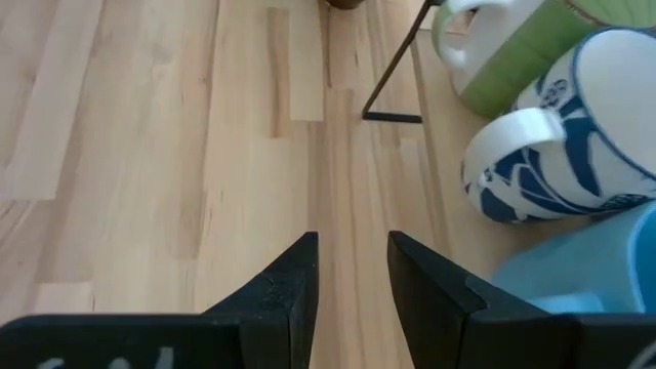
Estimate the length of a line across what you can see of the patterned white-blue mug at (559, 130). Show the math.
Real size ~ 8.3 cm
Edges: (559, 59), (559, 217)
Size in pixels = 217 - 59 = 158 px
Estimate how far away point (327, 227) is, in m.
0.365
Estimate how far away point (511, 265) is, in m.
0.214
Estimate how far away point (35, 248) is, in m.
0.305
